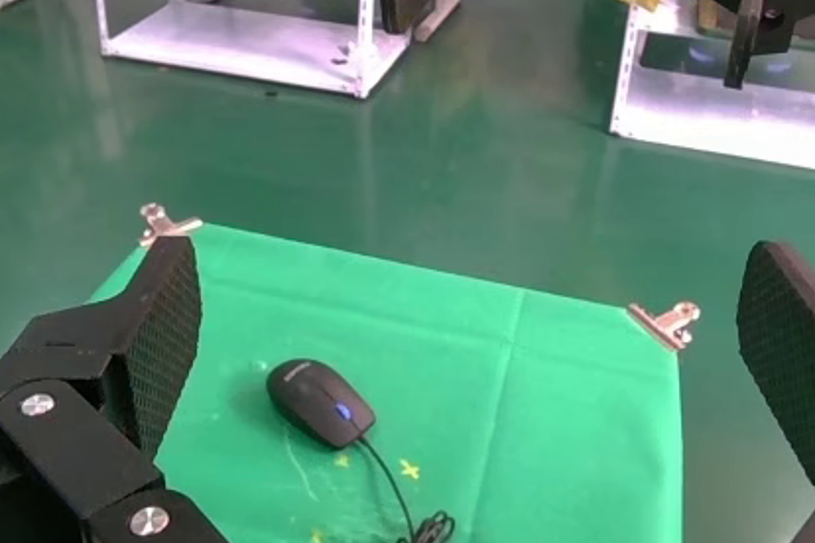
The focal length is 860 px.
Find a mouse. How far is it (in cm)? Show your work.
Pixel: (319, 404)
Opposite edges: (281, 364), (356, 439)
Apparent span = √((356 − 281)² + (439 − 364)²) = 106 px
Real span ≈ 9.3 cm
Depth = focal length × real span ÷ apparent span = 860 × 9.3 ÷ 106 = 75.5 cm
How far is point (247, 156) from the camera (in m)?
2.385
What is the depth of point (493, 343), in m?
0.829
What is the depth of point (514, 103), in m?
2.720
